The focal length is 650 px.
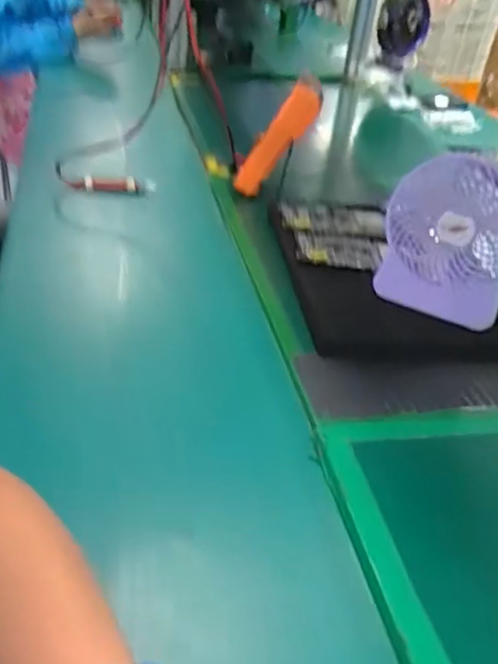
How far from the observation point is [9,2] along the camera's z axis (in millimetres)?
1685

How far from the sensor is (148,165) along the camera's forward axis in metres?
1.232

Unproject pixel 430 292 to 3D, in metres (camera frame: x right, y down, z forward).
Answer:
(0.199, -0.043, 0.724)

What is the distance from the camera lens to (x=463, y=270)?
2.296 ft

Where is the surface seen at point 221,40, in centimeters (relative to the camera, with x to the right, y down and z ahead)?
(-7.4, -77.0, 175.4)

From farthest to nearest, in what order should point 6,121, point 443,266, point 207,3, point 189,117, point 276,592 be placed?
point 207,3, point 6,121, point 189,117, point 276,592, point 443,266

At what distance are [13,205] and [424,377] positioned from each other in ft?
2.173

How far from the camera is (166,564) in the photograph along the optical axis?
3.232 ft

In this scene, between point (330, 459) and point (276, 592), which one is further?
point (276, 592)

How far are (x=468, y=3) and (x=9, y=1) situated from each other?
5.694ft

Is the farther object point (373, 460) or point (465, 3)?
point (465, 3)

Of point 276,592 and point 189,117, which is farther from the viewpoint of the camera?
point 189,117

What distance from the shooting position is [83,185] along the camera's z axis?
3.317 feet

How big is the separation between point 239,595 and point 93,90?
124.9 cm

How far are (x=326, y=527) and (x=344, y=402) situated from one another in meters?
0.320

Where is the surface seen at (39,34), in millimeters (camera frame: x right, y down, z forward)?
(-543, -771, 1711)

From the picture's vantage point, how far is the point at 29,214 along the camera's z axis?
961 mm

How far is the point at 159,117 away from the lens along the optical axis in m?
1.221

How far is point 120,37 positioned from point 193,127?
95.0 centimetres

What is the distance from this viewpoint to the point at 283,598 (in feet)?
3.024

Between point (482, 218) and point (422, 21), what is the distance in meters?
1.076

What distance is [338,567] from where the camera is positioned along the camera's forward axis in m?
0.898

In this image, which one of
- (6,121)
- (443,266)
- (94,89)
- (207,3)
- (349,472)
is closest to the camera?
(349,472)
